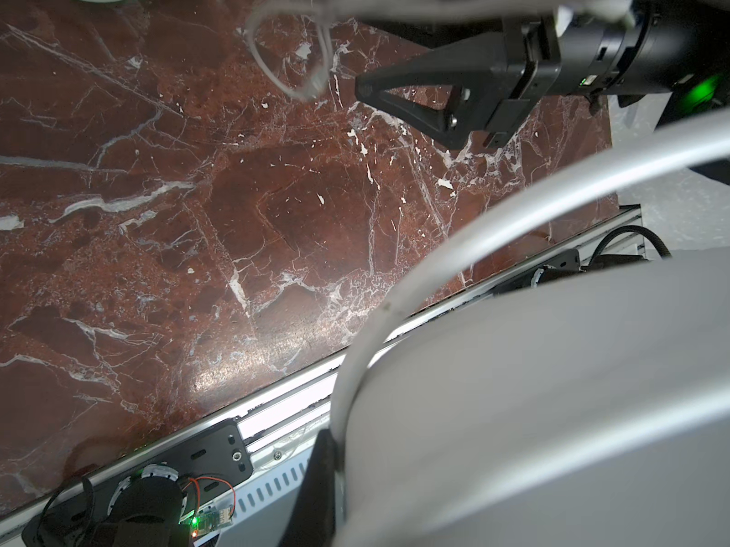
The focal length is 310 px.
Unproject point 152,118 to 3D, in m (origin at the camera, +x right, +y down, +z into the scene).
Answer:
(-0.213, -0.145, 0.292)

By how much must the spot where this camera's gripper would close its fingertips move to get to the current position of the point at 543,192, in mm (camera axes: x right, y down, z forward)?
(41, -65, -33)

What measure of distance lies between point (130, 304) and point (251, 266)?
123 mm

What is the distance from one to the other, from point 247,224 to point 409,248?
217 millimetres

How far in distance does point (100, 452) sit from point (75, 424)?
3.7cm

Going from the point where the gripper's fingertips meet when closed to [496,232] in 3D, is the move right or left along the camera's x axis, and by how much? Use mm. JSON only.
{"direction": "right", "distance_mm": 33}

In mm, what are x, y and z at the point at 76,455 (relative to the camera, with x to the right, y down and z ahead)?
(-287, 169, 285)

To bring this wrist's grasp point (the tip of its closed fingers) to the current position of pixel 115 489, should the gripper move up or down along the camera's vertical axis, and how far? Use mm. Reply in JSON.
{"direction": "down", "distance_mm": 146}

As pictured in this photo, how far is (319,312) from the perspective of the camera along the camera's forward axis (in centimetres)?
38.4

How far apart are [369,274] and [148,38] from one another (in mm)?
332

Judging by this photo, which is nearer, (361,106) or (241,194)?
(241,194)

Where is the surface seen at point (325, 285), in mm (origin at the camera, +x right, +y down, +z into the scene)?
(-51, 14, 386)

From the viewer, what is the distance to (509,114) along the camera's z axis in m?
0.19

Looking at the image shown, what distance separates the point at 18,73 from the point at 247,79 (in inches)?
7.61

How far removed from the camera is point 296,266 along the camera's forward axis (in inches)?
14.46

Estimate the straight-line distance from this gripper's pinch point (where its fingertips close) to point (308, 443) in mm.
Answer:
338

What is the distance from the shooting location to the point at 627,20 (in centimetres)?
17.8

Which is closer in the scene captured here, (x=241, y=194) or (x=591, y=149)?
(x=241, y=194)

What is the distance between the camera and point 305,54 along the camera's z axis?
0.35 m

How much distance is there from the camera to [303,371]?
38.2cm

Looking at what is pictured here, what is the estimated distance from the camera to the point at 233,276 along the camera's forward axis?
33.7cm

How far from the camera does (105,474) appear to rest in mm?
294

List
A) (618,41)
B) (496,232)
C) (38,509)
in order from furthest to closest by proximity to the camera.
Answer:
(38,509), (618,41), (496,232)

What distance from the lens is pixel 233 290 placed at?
1.108 feet

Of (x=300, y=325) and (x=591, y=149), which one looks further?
(x=591, y=149)

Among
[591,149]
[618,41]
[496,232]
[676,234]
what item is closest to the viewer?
[496,232]

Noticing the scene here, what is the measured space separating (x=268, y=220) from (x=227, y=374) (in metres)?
0.17
